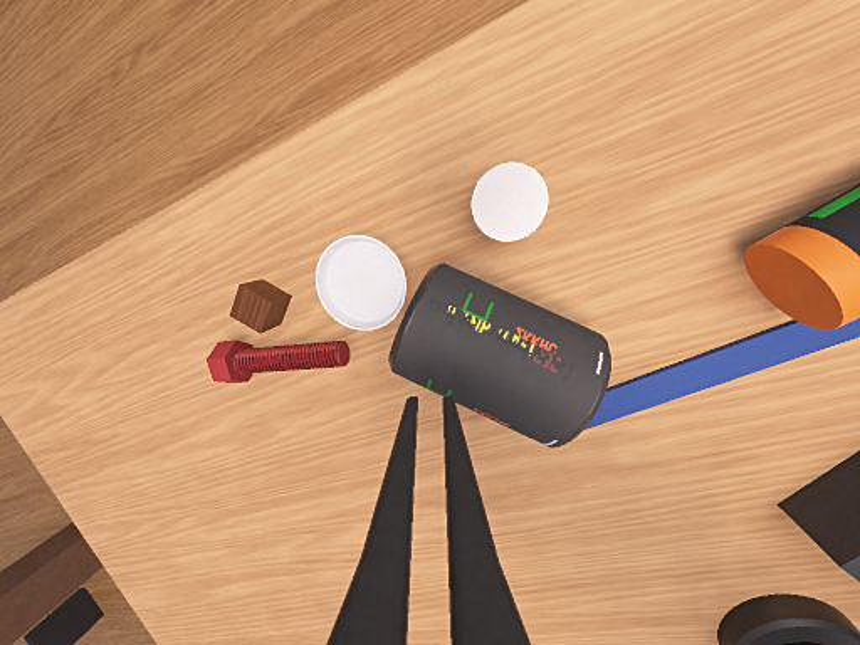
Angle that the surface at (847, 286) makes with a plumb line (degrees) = 86
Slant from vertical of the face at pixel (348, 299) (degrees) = 90
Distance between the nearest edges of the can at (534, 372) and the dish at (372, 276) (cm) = 1.3
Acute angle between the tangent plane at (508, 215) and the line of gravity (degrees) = 90
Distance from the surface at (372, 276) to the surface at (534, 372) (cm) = 13.5
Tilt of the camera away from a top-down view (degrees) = 19
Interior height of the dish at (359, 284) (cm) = 0.8
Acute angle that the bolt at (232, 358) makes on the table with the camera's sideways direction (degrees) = 8
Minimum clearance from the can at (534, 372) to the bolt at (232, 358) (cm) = 4.6
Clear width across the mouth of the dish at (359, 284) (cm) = 6.5
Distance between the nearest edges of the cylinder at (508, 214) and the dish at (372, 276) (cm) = 5.8
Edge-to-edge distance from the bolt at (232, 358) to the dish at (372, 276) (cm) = 1.1
